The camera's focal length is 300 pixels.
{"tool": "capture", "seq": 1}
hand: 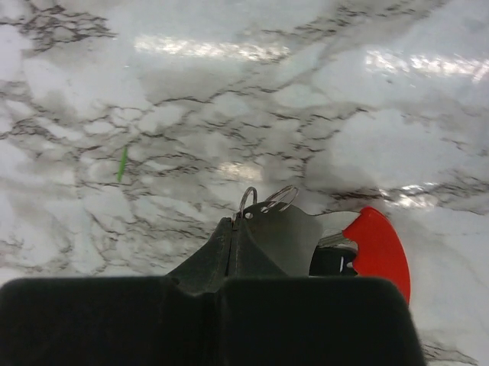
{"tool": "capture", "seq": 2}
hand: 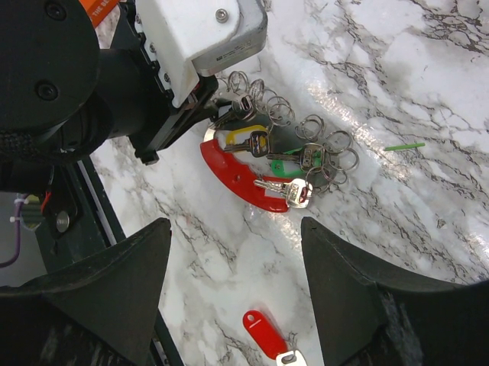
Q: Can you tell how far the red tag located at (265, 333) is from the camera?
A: 0.260 meters.
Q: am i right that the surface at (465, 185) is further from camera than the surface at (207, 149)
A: Nope.
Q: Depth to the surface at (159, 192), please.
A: 0.349 meters.
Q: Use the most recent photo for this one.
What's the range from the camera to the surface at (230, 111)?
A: 0.298 meters.
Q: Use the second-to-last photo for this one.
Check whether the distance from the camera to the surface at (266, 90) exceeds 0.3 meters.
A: Nope.
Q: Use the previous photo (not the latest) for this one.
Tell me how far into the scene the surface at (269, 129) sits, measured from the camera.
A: 0.174 meters.
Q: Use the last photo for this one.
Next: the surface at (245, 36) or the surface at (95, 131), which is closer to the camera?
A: The surface at (245, 36).
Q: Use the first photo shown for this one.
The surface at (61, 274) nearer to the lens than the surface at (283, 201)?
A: Nope.
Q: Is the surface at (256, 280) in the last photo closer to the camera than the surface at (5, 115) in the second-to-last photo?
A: Nope.
